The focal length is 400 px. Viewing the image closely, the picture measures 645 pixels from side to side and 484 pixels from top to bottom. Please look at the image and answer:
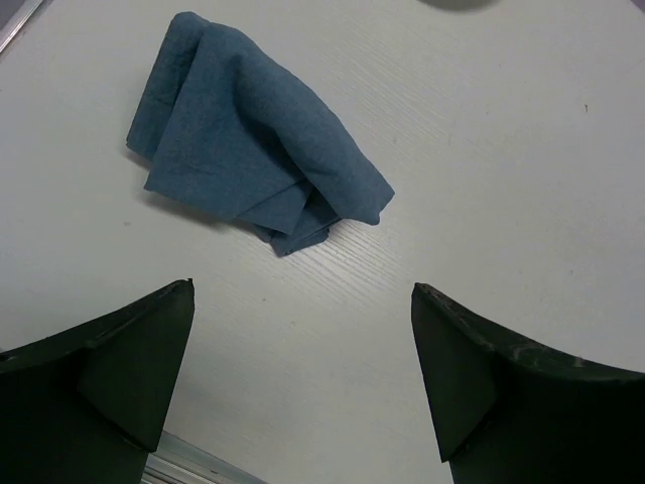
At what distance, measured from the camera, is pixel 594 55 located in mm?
477

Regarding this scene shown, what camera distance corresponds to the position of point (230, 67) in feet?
0.87

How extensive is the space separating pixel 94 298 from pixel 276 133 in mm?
203

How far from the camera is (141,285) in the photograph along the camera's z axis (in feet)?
1.10

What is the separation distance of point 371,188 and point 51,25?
0.30 metres

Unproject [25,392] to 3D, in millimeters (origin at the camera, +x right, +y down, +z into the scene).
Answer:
(-48, 25, 65)

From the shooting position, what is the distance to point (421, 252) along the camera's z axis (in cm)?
40.3

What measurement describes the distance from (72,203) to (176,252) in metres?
0.09

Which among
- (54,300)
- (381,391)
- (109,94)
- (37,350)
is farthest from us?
(381,391)

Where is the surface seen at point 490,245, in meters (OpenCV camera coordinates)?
(0.188, 0.000, 0.423)

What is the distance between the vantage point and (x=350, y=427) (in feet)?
1.22

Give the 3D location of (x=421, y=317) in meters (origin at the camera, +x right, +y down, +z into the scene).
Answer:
(0.036, 0.024, 0.135)

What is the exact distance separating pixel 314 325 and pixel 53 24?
347mm

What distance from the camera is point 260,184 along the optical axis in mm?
321

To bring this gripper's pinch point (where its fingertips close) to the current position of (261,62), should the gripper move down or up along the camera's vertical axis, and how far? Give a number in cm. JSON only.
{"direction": "up", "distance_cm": 14.1}

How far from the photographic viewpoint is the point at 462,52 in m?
0.43

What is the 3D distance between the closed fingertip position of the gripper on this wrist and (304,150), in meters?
0.17

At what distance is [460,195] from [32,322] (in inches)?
16.19

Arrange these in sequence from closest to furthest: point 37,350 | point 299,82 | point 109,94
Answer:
point 37,350 → point 299,82 → point 109,94

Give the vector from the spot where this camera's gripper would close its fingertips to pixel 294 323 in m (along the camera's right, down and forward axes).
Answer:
(-0.013, 0.055, 0.217)

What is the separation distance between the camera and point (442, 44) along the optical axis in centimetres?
42.6

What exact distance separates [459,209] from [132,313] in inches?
14.70

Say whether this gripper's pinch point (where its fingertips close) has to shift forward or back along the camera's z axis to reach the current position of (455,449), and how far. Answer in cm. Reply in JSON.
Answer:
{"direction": "back", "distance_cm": 4.7}

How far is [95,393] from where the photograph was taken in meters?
0.09

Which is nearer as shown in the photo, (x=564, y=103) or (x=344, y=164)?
(x=344, y=164)

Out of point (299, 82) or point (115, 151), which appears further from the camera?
point (115, 151)

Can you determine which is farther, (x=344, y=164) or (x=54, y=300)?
(x=54, y=300)
